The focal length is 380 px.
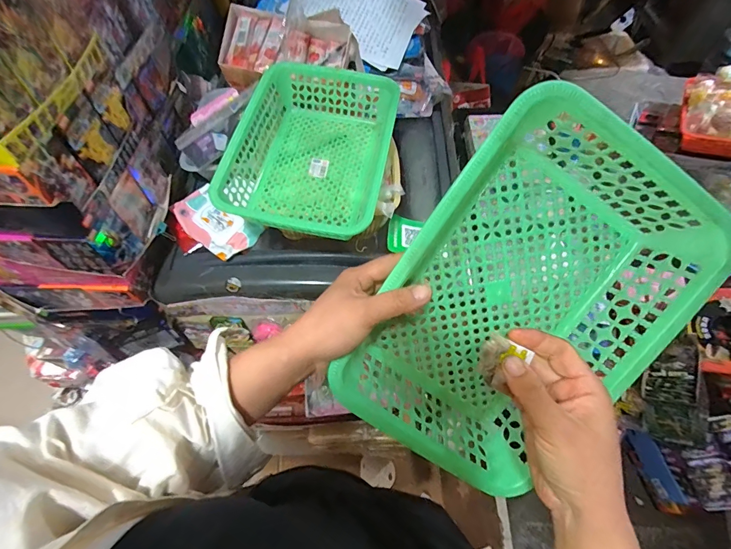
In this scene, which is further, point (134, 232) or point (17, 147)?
point (134, 232)

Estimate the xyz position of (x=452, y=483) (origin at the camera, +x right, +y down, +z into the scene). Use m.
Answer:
(0.258, 0.619, 1.135)

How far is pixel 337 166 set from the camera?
63.4cm

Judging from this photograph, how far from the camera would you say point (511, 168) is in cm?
36.4

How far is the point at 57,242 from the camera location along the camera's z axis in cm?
50.4

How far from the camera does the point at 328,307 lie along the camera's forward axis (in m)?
0.308

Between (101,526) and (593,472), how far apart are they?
29.3 cm

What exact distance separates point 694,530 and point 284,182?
1571 millimetres

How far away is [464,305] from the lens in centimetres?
39.2

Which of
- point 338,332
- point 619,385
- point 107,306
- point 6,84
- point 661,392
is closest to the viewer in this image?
point 338,332

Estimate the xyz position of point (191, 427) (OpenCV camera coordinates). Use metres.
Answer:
(-0.126, 0.111, 0.278)

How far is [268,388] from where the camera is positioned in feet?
1.000

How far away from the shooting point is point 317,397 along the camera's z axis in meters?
0.718

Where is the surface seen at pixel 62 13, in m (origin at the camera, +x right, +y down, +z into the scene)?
(-0.356, -0.306, 0.450)

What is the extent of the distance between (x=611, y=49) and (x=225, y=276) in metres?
1.937

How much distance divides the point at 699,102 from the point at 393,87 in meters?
1.007

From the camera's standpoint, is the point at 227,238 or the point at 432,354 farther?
the point at 227,238

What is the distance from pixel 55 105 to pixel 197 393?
387 mm

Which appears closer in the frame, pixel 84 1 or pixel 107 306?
pixel 84 1

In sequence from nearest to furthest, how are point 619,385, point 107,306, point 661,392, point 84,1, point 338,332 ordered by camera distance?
1. point 338,332
2. point 619,385
3. point 84,1
4. point 107,306
5. point 661,392

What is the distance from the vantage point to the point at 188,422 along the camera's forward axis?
0.913 ft

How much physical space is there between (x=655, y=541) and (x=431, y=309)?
1.312 m

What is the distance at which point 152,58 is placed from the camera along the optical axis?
662 mm
